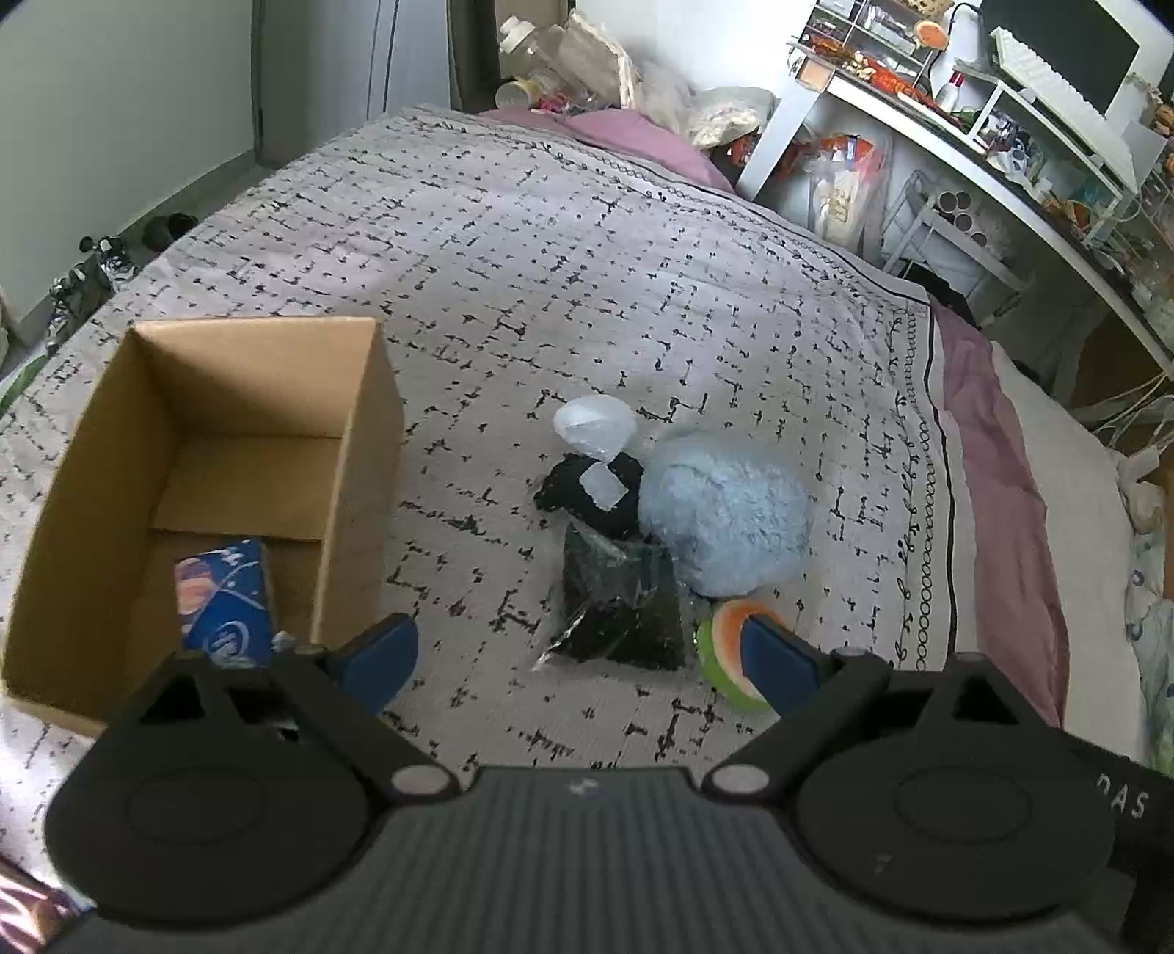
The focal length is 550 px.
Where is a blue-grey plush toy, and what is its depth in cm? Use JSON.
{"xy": [727, 508], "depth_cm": 24.1}
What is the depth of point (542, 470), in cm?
31.7
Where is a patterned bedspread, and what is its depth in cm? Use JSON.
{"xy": [527, 269], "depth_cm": 43.3}
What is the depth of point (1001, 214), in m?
0.737
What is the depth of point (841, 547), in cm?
34.1
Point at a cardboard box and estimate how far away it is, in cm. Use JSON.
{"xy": [213, 428], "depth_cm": 27.5}
